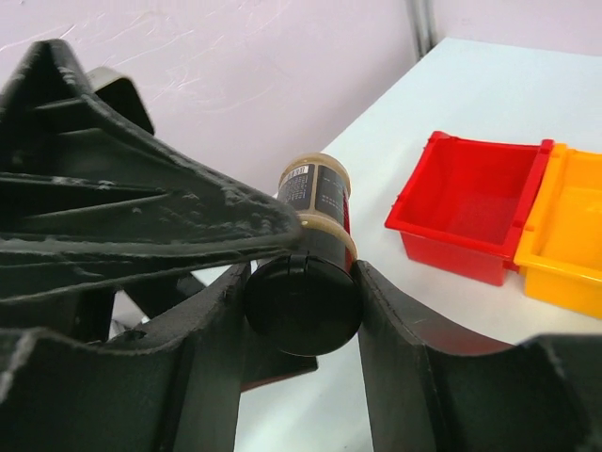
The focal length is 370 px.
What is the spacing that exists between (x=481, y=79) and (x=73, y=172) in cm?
59.6

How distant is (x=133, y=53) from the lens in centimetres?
42.3

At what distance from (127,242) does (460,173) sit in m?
0.44

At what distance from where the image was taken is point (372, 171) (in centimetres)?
52.9

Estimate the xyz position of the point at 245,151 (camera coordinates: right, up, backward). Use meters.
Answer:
(-0.093, 0.119, -0.567)

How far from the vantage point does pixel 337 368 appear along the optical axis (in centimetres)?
38.2

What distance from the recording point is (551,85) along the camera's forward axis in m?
0.50

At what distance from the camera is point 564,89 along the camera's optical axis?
48.3cm

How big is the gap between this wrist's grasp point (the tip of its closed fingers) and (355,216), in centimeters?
35.2

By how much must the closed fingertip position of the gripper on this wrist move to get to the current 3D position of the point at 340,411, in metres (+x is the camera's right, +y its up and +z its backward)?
(0.035, -0.161, -0.207)

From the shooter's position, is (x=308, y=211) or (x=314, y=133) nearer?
(x=308, y=211)

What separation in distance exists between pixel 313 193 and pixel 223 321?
74 mm

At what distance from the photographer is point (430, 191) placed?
424 millimetres

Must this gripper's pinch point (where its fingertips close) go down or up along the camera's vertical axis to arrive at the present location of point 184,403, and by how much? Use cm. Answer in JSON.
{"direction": "down", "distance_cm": 1.8}

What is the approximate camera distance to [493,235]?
0.40 metres

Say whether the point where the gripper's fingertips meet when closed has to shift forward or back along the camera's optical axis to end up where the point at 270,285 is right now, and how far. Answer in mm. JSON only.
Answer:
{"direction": "back", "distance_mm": 38}

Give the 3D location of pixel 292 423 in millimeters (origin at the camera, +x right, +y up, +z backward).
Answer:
(-13, -195, -367)

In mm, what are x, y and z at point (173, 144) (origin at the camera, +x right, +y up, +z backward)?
(-179, 114, -498)

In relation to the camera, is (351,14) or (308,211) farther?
(351,14)

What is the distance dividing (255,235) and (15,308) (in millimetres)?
73

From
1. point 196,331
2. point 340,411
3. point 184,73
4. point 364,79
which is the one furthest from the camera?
point 364,79

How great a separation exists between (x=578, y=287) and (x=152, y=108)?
490 millimetres

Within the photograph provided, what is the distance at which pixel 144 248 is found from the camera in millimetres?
94

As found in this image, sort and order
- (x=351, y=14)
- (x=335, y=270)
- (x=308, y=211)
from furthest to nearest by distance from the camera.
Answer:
(x=351, y=14) > (x=308, y=211) > (x=335, y=270)

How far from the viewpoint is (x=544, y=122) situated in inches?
18.28

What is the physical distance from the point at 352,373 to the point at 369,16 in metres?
0.54
